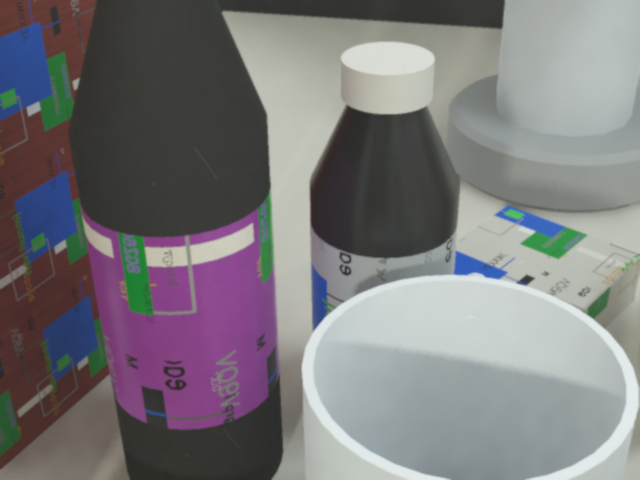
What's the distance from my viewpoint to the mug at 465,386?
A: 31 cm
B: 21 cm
A
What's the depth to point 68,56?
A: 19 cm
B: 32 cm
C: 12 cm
B
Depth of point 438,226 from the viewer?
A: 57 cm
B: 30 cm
B
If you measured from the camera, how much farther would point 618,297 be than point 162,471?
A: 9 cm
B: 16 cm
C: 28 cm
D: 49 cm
A
